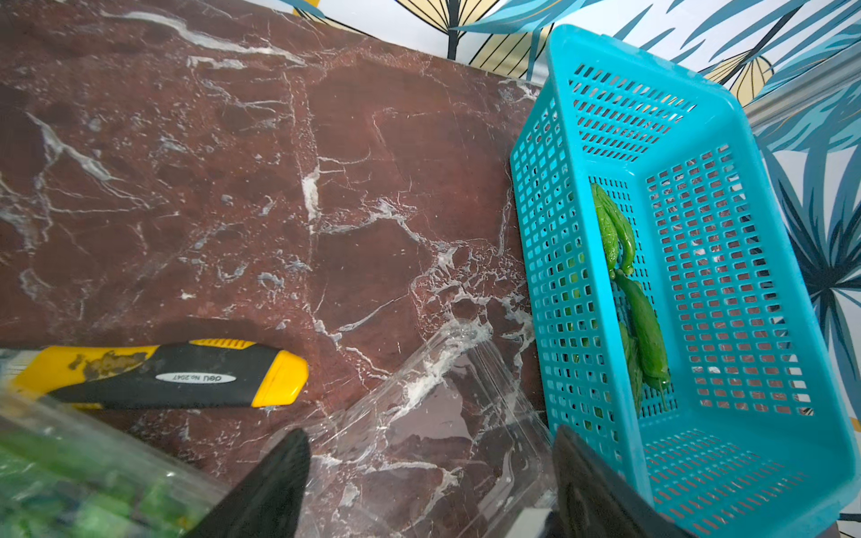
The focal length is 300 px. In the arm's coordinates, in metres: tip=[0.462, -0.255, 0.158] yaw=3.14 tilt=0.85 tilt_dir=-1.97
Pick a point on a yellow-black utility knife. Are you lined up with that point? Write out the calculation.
Yellow-black utility knife: at (219, 372)
Where the gripper would land, going straight down: (353, 398)
Gap right in the picture ≈ -0.080 m
Gap up in the picture ≈ 0.017 m
Picture right, in the arm's axes = (cos(yaw), sin(yaw)) = (cos(3.14), sin(3.14)) = (-1.000, 0.002)
Picture up, in the arm's axes = (-sin(yaw), cos(yaw)) = (-0.002, -1.000)
Move = gap right * picture right + gap up * picture up = -0.080 * (-1.000, 0.002) + 0.017 * (-0.002, -1.000) = (0.080, -0.017) m
Goal = tip + move = (0.462, -0.255) + (0.080, -0.017) = (0.542, -0.272) m
Distance to move = sqrt(0.080^2 + (-0.017)^2) = 0.082 m
Lined up (within 0.02 m)? 0.082 >= 0.02, so no
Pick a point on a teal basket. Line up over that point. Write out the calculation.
Teal basket: at (740, 460)
Where the gripper would land, going straight down: (353, 398)
Gap right in the picture ≈ 0.319 m
Gap up in the picture ≈ -0.053 m
Picture right, in the arm's axes = (cos(yaw), sin(yaw)) = (cos(3.14), sin(3.14)) = (-1.000, 0.002)
Picture up, in the arm's axes = (-sin(yaw), cos(yaw)) = (-0.002, -1.000)
Move = gap right * picture right + gap up * picture up = 0.319 * (-1.000, 0.002) + (-0.053) * (-0.002, -1.000) = (-0.319, 0.054) m
Goal = tip + move = (0.462, -0.255) + (-0.319, 0.054) = (0.143, -0.201) m
Distance to move = sqrt((-0.319)^2 + 0.054^2) = 0.324 m
Already lined up (within 0.02 m)? 0.324 >= 0.02, so no
